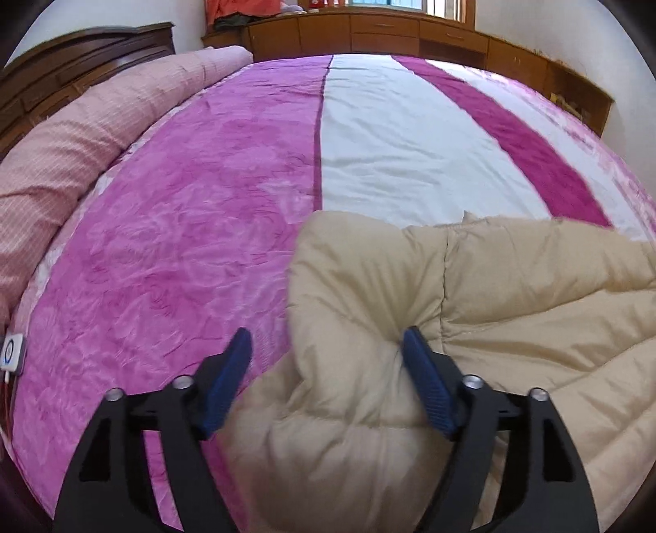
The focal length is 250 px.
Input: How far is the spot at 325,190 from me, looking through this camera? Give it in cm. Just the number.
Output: 24.8
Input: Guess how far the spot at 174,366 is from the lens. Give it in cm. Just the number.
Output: 15.0
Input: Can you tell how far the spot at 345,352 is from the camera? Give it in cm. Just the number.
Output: 9.7
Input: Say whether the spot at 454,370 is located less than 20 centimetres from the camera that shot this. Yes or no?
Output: yes
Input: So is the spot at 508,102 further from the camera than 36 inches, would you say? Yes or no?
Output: no
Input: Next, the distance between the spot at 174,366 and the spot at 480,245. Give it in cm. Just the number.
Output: 21.3
